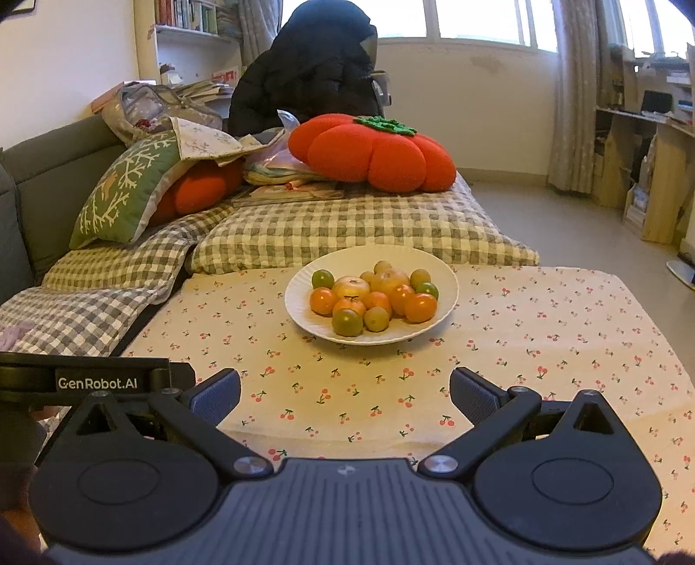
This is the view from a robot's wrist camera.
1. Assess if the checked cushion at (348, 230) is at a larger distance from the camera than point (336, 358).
Yes
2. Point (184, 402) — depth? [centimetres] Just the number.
8.4
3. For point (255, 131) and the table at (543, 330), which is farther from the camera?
point (255, 131)
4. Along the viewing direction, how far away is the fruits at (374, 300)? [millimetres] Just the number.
370
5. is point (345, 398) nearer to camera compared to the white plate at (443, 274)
Yes
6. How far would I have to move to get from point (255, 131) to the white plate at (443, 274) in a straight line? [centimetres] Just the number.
101.5
